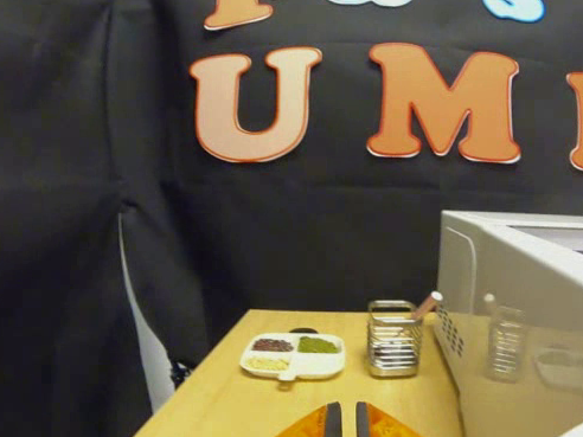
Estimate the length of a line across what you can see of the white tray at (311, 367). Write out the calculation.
Actual size ≈ 15.8 cm
Edges: (241, 357), (344, 357)
Apparent size = 344 - 241 = 103 px
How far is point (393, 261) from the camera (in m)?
0.88
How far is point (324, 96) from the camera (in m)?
0.80
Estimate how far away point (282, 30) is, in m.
0.77
